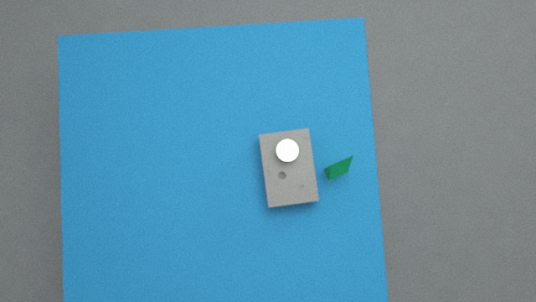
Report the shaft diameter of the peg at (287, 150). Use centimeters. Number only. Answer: 4.7
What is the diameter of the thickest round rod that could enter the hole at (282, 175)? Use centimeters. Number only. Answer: 1.8
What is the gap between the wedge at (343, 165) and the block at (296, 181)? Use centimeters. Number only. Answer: 2.9
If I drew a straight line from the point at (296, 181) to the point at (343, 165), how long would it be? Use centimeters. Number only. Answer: 11.3
